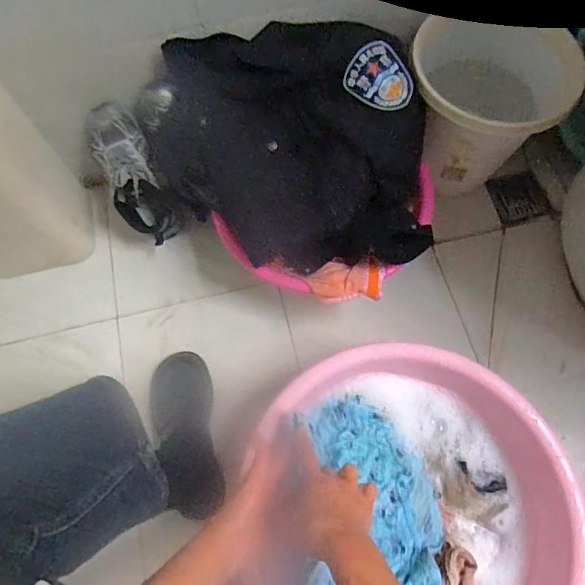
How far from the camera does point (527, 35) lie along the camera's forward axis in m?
0.69

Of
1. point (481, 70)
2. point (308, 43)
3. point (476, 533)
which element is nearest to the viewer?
point (476, 533)

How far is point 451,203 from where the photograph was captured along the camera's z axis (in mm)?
1016

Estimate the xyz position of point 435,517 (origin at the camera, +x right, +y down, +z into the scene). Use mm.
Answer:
(195, 307, 600)

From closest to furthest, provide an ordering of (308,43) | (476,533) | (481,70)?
1. (476,533)
2. (308,43)
3. (481,70)

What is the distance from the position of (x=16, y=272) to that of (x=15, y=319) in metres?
0.09

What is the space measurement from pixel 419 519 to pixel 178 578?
34.3cm

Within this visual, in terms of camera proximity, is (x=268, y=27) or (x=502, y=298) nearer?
(x=268, y=27)

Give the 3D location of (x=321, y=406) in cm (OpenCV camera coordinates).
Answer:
(4.3, 17.0, 65.6)

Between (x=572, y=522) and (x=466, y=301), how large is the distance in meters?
0.37

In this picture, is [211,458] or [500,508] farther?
[211,458]

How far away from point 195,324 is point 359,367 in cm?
32.6

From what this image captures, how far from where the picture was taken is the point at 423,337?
0.77m

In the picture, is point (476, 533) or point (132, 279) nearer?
point (476, 533)

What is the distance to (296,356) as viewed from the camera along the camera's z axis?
77.0 centimetres

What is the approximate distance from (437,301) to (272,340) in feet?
1.00

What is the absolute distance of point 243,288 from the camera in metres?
0.81

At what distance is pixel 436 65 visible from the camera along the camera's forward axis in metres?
0.77

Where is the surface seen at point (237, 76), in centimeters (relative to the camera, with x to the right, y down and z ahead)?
(-8.6, -34.1, 69.3)

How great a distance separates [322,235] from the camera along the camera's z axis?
0.68 m

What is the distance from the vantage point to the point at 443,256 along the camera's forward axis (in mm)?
814

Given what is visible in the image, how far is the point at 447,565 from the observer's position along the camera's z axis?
55.8cm

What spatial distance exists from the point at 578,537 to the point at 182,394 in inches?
22.43
